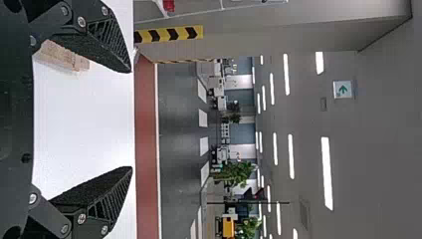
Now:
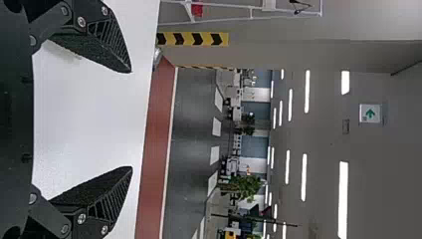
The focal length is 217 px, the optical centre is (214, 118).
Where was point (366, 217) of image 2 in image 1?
[348, 185]
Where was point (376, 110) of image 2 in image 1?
[348, 85]
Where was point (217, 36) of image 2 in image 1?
[192, 29]
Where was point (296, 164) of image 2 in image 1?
[282, 146]
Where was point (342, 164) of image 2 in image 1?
[324, 140]
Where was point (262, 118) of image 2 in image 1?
[246, 104]
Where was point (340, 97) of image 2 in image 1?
[316, 76]
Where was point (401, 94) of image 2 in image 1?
[368, 68]
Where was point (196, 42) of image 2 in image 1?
[172, 37]
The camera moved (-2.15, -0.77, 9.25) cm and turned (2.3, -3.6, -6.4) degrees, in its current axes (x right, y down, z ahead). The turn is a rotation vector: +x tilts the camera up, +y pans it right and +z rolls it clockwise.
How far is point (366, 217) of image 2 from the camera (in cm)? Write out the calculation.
Match in image 1: (348, 185)
Lens distortion: small
Without the rotation = (348, 185) rotated by (-2.3, 3.6, 6.4) degrees = (360, 214)
Parallax in x = 360 − 366 = -6 px, too small to triangulate
Estimated depth ≈ 285.9 cm
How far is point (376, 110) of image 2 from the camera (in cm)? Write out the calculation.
Match in image 1: (348, 85)
Lens distortion: small
Without the rotation = (348, 85) rotated by (-2.3, 3.6, 6.4) degrees = (370, 109)
Parallax in x = 370 − 376 = -6 px, too small to triangulate
Estimated depth ≈ 262.6 cm
